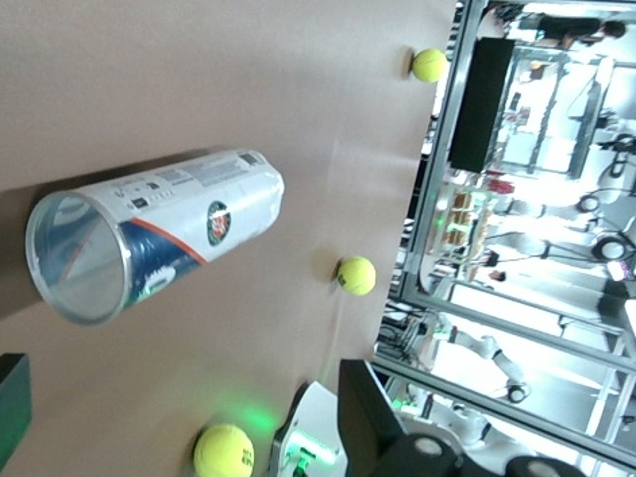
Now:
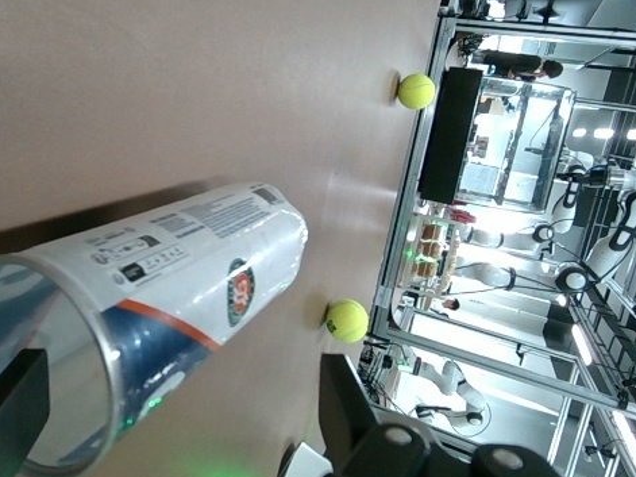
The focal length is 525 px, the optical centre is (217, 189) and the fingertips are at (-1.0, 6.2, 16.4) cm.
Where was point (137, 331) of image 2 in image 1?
[142, 239]
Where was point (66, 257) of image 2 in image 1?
[100, 192]
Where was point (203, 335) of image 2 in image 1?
[189, 248]
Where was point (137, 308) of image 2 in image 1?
[141, 224]
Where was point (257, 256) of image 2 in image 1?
[233, 200]
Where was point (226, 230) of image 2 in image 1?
[210, 181]
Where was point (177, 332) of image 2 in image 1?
[169, 243]
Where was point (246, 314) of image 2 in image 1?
[225, 240]
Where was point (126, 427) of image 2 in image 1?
[132, 299]
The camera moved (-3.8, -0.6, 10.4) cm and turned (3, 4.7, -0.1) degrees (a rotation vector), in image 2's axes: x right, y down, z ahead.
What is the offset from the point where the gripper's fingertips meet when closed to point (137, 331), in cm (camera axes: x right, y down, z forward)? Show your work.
Same point in image 1: (142, 239)
Lens distortion: small
With the camera's turn undone = (142, 239) rotated by (-3, -4.7, 0.1) degrees = (97, 268)
Parallax in y = 268 − 331 = -63 px
Pixels from centre = 268 − 189 = 79 px
Depth = (focal length × move down − pixels from centre × move ahead) ÷ parallax = (525 × (-0.6) − 79 × 10.4) ÷ (-63) = (-315 − 821.6) ÷ (-63) = -1136.6 ÷ (-63) = 18.0 cm
Right of the camera = (x − centre x) × depth ÷ focal length = (137 − 217) × 18.0 ÷ 525 = -2.7 cm
Down from the camera = (y − centre y) × depth ÷ focal length = (331 − 189) × 18.0 ÷ 525 = 4.9 cm
Offset = (right, down, depth) − fingertips = (-2.7, 4.9, 18.0) − (-1.0, 6.2, 16.4) = (-1.7, -1.3, 1.6) cm
Between the fingers? no
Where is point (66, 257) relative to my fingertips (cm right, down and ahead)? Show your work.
Same point in image 1: (100, 192)
Lens distortion: small
With the camera's turn undone = (100, 192) rotated by (-3, -4.7, 0.1) degrees = (54, 220)
Parallax in y = 220 − 257 = -37 px
Pixels from centre = 220 − 189 = 31 px
Depth = (focal length × move down − pixels from centre × move ahead) ÷ parallax = (525 × (-0.6) − 31 × 10.4) ÷ (-37) = (-315 − 322.4) ÷ (-37) = -637.4 ÷ (-37) = 17.2 cm
Right of the camera = (x − centre x) × depth ÷ focal length = (66 − 217) × 17.2 ÷ 525 = -4.9 cm
Down from the camera = (y − centre y) × depth ÷ focal length = (257 − 189) × 17.2 ÷ 525 = 2.2 cm
Offset = (right, down, depth) − fingertips = (-4.9, 2.2, 17.2) − (-1.0, 6.2, 16.4) = (-3.9, -4.0, 0.8) cm
Between the fingers? no
